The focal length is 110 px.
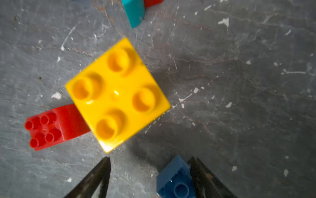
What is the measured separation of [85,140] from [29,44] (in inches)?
4.77

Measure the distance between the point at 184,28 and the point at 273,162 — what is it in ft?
0.514

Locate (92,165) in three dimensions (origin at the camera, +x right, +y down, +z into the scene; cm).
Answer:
(-6.6, 6.8, 12.3)

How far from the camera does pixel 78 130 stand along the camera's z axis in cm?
11.4

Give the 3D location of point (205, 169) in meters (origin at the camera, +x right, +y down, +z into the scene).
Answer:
(0.034, 0.042, 0.072)

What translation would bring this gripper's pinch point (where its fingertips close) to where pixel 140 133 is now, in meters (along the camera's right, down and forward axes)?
(-0.013, -0.016, 0.024)

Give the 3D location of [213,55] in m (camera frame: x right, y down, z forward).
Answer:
(0.063, -0.042, 0.115)

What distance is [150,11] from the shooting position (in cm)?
11.7

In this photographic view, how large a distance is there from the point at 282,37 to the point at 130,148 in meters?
0.188

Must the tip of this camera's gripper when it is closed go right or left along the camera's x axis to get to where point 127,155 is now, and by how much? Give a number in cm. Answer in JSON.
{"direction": "left", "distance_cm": 2.7}

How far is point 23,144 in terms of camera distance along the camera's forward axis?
0.129 metres

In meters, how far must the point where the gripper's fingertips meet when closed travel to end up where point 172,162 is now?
0.029

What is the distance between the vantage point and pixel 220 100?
11.4cm

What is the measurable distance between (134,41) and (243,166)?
0.545ft

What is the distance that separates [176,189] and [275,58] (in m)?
0.152

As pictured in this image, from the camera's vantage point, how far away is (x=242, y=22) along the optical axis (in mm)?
113

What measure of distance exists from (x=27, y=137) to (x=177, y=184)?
0.171m

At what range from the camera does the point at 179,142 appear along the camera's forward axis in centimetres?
11.7

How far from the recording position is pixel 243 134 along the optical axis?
0.113m

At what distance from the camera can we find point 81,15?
0.401 ft

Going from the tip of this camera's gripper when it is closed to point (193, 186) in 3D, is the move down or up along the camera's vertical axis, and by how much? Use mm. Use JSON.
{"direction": "down", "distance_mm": 18}

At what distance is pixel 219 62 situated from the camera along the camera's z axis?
0.375 ft
